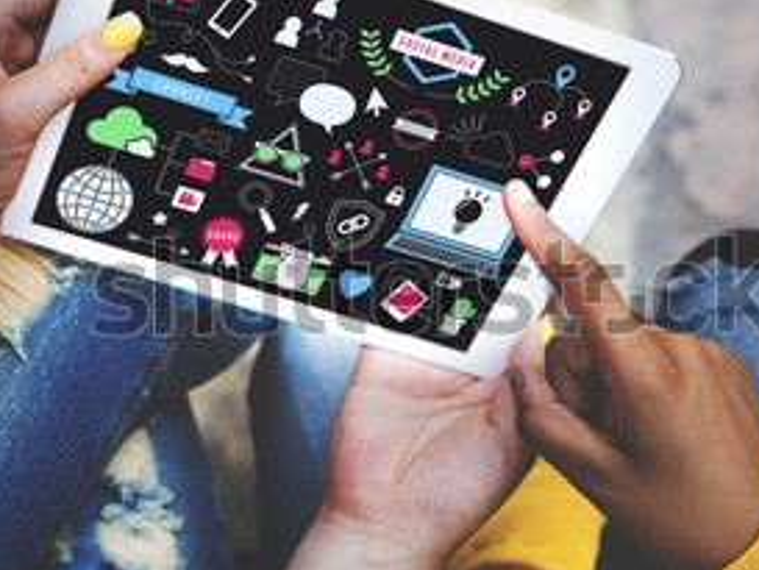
Give me the range from the camera to the tablet at pixel <326, 129>. I need it in cm. Leave out the unit.
Answer:
70.9
